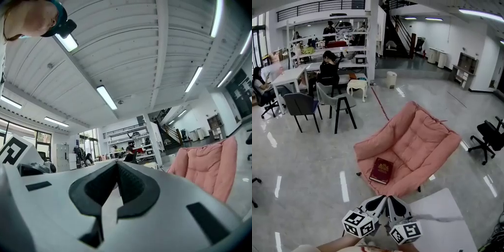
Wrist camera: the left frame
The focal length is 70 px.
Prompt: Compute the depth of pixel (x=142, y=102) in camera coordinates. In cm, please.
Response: 330.6

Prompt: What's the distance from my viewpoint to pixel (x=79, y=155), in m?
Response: 4.245

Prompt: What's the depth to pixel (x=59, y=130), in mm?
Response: 3509

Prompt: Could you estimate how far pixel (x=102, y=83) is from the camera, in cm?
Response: 187.0

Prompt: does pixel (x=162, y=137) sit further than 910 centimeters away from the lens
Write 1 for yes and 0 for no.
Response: 0

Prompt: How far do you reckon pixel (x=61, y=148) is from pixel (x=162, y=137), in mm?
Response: 6522

